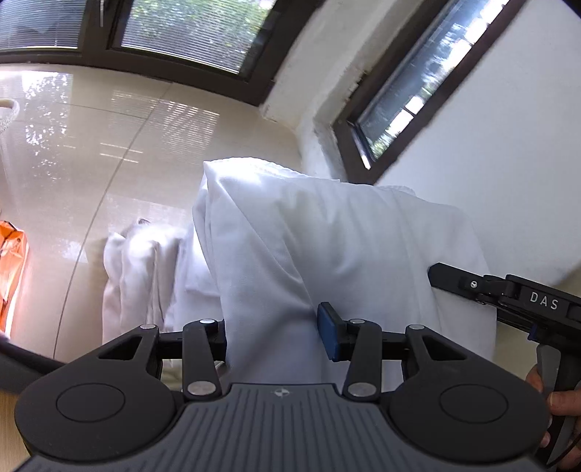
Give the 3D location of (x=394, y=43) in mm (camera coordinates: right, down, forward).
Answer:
(269, -500, 542)

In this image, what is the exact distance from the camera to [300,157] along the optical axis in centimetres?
80.2

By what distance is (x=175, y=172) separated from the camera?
1.859 ft

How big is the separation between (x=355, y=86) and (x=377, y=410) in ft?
2.585

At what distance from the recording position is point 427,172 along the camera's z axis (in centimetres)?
42.0

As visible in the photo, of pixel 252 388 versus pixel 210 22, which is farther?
pixel 210 22

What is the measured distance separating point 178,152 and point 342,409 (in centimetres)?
66.8

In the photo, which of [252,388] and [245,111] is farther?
[245,111]

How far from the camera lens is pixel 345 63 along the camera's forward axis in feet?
2.031

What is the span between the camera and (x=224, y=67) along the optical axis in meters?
0.659

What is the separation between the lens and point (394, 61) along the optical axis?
22.21 inches

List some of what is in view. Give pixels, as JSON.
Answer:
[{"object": "floor", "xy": [107, 152]}, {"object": "white garment", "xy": [327, 247]}, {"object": "orange bag", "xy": [10, 262]}]

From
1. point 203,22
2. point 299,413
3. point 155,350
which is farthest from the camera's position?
point 203,22

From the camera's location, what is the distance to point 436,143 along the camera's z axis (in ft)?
1.328

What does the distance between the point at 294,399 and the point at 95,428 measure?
0.048 meters

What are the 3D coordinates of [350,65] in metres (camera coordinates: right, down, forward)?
(0.159, -0.452, 0.614)

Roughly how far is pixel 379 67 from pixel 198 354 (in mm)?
758

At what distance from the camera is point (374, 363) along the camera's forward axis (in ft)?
0.232
